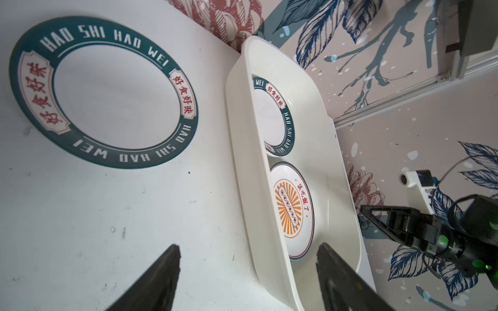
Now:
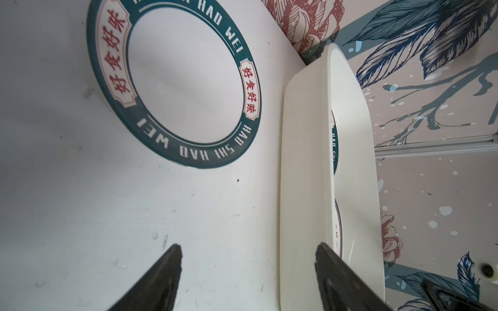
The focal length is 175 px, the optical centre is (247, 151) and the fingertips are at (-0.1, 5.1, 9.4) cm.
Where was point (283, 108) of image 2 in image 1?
[226, 102]
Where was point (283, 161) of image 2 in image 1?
[233, 147]
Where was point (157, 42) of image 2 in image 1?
[81, 76]
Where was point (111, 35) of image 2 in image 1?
[35, 82]
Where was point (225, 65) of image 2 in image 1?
[154, 79]
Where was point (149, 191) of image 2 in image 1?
[99, 195]
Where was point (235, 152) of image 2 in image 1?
[176, 148]
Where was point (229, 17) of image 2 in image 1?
[148, 39]
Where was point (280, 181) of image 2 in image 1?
[235, 165]
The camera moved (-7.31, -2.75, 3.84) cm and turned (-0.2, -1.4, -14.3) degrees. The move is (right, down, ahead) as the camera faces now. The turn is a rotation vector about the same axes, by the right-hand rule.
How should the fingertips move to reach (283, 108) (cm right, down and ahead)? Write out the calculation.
In image 1: (226, 102)
Lens distortion: small
With the camera's turn undone = (226, 102) rotated by (0.2, 1.4, 14.3) degrees = (243, 98)
Disparity in x = 243 - 283 = -40 px
Pixels from centre = 243 - 247 = -4 px
Depth = (focal length × move right - pixels from centre × move ahead) / disparity = (175 × (-7.31) - (-4) × 3.84) / (-40) = (-1279.25 - (-15.36)) / (-40) = -1263.89 / (-40) = 31.6 cm
Right of the camera ≈ 6.5 cm
Down from the camera ≈ -7.3 cm
From the fingertips = (right, down, depth) - fingertips = (6.5, -7.3, 31.6) - (-0.1, 5.1, 9.4) = (6.6, -12.4, 22.2) cm
Would closing now pinch that exact spot? no
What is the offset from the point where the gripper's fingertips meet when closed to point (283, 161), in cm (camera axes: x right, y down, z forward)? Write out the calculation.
In image 1: (233, 147)
Lens distortion: small
With the camera's turn undone = (233, 147) rotated by (0.2, 1.4, 14.3) degrees = (239, 144)
Disparity in x = 239 - 283 = -44 px
Pixels from centre = 239 - 247 = -8 px
Depth = (focal length × move right - pixels from centre × move ahead) / disparity = (175 × (-7.31) - (-8) × 3.84) / (-44) = (-1279.25 - (-30.72)) / (-44) = -1248.53 / (-44) = 28.4 cm
Right of the camera = (x - centre x) × depth / focal length = (283 - 247) × 28.4 / 175 = 5.8 cm
Down from the camera = (y - centre y) × depth / focal length = (161 - 151) × 28.4 / 175 = 1.6 cm
From the fingertips = (right, down, depth) - fingertips = (5.8, 1.6, 28.4) - (-0.1, 5.1, 9.4) = (5.9, -3.5, 19.0) cm
Would closing now pinch that exact spot? no
